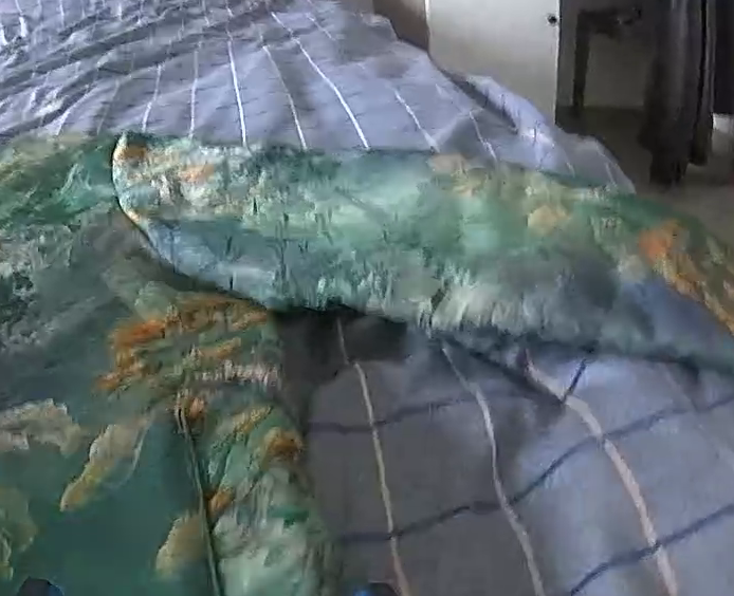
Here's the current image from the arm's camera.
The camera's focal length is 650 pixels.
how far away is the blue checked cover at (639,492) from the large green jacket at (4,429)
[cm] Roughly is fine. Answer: Around 26 cm, point to point.
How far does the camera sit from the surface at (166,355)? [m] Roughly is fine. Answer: The depth is 0.28 m.
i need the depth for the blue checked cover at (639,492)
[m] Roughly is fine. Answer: About 0.22 m.
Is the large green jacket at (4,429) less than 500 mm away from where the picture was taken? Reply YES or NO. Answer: YES
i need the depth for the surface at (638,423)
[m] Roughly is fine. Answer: 0.25 m.
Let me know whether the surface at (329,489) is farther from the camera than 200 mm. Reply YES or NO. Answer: YES
